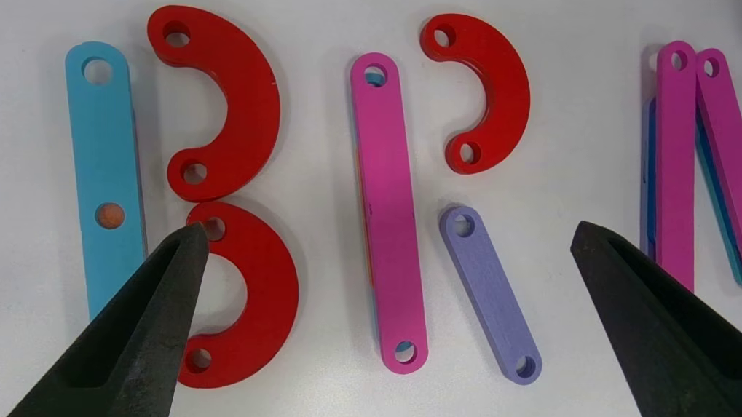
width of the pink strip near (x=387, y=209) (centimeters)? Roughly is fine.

Best guess: 2 centimeters.

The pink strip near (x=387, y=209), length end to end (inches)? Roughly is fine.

Estimated 5 inches.

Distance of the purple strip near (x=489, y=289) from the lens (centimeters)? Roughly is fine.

21 centimeters or so.

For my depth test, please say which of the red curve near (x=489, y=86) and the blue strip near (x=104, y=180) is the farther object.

The red curve lies farther out.

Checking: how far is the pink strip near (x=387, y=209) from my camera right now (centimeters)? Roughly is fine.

19 centimeters from the camera.

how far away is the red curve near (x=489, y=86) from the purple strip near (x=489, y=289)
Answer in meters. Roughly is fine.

It comes to 0.09 meters.

